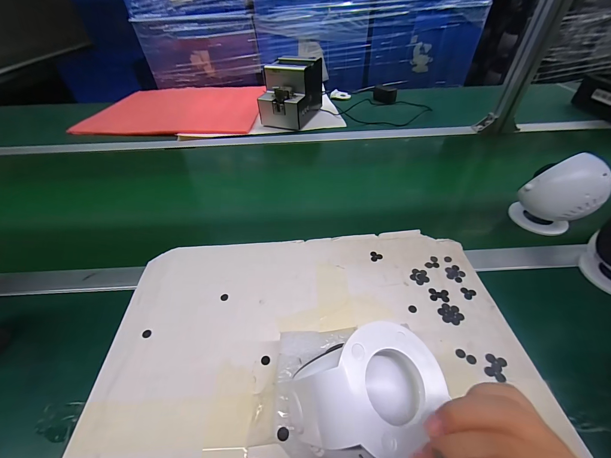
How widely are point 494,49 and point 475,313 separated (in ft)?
4.468

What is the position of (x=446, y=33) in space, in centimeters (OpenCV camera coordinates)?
(51.6, -71.5, 97.7)

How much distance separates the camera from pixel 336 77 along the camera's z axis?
1.060 m

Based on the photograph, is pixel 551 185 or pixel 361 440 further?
pixel 551 185

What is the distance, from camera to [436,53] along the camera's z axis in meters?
1.028

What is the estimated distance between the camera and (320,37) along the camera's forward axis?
966 millimetres

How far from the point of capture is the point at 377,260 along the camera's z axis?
1.366 ft

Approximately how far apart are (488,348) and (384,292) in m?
0.131

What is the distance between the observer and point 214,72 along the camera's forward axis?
101.6 cm

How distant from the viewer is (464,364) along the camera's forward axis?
1.000 ft

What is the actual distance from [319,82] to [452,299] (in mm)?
711

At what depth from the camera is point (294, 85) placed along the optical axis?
2.417 feet

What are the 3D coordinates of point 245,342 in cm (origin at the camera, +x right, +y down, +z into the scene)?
(-7.5, 14.1, 33.3)

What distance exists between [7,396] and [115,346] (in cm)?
10.9

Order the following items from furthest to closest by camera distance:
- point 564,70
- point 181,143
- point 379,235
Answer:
point 564,70 > point 181,143 > point 379,235

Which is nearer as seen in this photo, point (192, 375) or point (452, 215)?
point (192, 375)

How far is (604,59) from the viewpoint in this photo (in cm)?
111.1

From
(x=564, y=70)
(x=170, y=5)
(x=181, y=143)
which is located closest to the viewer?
(x=181, y=143)

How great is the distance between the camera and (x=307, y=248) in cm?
43.0

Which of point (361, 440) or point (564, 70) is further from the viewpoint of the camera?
point (564, 70)

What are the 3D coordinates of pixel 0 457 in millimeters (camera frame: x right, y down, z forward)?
(-299, 224, 262)

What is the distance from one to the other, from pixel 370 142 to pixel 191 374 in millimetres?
1134

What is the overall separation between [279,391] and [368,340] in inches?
4.83
